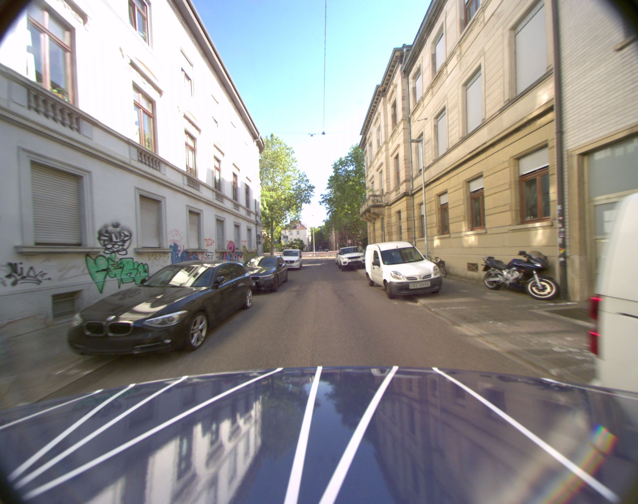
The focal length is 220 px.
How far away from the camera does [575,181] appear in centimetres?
490

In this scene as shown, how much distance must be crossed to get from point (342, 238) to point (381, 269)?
206 ft

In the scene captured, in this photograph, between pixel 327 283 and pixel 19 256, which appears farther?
pixel 327 283

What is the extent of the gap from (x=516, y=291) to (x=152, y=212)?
39.4ft

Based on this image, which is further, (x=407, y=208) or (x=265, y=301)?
(x=407, y=208)

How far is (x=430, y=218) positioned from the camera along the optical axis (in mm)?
11976

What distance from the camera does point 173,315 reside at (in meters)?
3.48

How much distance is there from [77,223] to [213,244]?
6.77m

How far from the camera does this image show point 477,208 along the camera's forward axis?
906 centimetres

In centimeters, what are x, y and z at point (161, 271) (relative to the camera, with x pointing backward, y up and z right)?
(-843, -62, -598)

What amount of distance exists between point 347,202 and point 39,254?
96.1ft

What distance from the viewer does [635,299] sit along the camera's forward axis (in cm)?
120

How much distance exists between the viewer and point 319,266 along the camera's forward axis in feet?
78.5

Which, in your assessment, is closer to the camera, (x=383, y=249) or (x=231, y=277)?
(x=231, y=277)

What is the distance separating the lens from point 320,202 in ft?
114

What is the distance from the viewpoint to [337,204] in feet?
111

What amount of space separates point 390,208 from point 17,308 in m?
17.6

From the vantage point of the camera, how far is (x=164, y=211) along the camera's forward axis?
8643 mm

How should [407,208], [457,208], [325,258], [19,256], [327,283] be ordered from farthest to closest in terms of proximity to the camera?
[325,258]
[407,208]
[327,283]
[457,208]
[19,256]

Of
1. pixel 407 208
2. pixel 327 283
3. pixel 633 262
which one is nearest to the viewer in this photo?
pixel 633 262

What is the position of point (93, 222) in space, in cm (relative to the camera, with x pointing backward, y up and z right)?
(-598, 85, -605)

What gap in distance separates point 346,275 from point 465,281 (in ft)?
24.7

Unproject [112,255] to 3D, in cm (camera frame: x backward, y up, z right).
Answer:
(-650, -3, -603)
